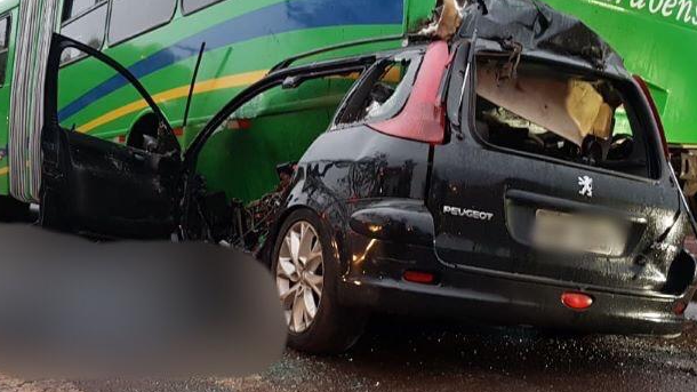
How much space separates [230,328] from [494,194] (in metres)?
1.77

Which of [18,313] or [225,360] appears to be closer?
[225,360]

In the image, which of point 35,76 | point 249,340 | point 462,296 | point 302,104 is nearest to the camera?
point 462,296

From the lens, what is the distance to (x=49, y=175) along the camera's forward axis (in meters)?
6.10

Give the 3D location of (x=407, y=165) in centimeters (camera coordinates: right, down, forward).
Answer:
(26, -14, 342)

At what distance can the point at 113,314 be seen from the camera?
4.59 metres

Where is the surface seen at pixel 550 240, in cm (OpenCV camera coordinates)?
(91, 20, 349)

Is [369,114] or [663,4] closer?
[369,114]

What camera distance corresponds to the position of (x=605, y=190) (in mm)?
3644

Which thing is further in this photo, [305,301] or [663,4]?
[663,4]

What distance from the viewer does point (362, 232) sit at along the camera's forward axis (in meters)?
3.42

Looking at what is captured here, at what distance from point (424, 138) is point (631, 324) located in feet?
4.33

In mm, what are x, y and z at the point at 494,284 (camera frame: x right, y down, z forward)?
(630, 381, 3358)

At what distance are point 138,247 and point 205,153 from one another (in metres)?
0.97

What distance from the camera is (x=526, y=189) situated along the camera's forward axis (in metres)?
3.46

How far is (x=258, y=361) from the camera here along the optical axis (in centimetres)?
371

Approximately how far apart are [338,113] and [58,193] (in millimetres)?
3096

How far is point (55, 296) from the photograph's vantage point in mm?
5053

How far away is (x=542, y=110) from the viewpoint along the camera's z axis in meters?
4.10

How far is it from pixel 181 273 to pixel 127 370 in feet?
6.40

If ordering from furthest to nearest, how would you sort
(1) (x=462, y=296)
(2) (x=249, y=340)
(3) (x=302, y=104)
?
(3) (x=302, y=104) → (2) (x=249, y=340) → (1) (x=462, y=296)

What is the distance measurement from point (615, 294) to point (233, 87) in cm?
365

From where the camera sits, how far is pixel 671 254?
387 centimetres
